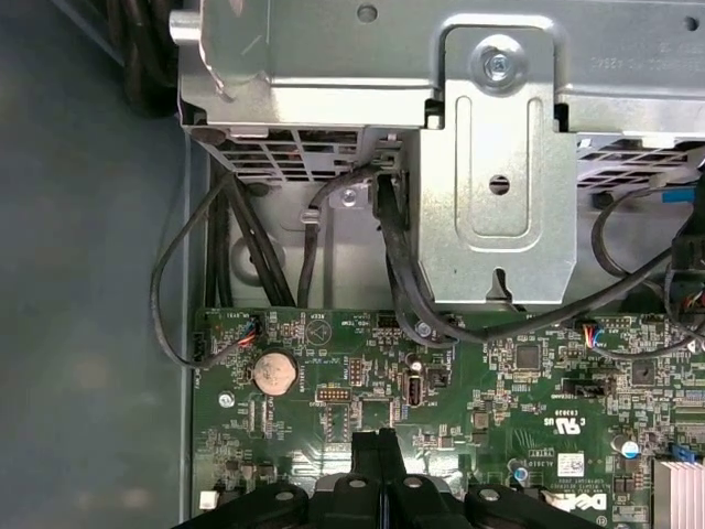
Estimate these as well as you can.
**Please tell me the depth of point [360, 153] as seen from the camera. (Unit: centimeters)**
16.5 centimeters

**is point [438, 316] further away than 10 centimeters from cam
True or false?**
true

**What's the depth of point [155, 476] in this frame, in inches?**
6.9 inches

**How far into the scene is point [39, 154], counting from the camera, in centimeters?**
10.5 centimeters

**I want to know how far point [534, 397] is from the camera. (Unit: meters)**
0.213 meters

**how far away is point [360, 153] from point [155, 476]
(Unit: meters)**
0.152 meters

